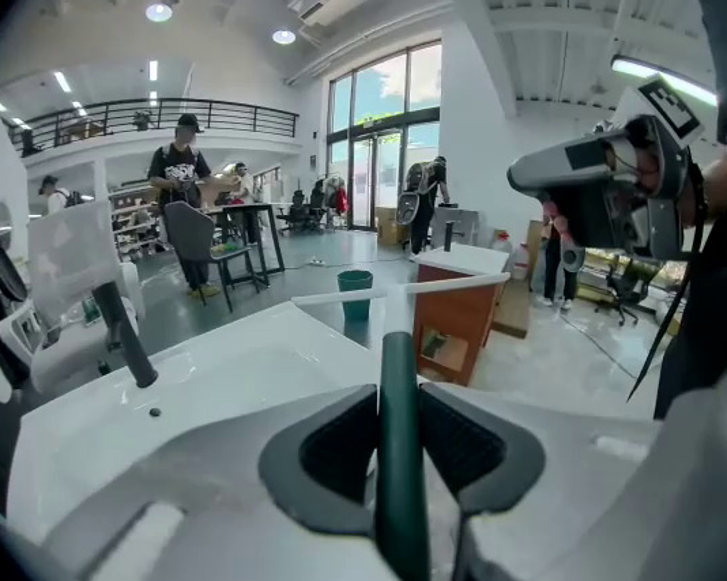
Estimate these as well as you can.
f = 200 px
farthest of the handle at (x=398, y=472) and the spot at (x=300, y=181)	The spot at (x=300, y=181)
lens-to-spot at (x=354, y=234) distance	4.59 m
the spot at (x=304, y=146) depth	5.07 m
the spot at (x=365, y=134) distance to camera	4.00 m
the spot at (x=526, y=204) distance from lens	2.34 m
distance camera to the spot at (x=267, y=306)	1.49 m
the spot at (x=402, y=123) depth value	3.37 m
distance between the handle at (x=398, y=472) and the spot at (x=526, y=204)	3.54 m
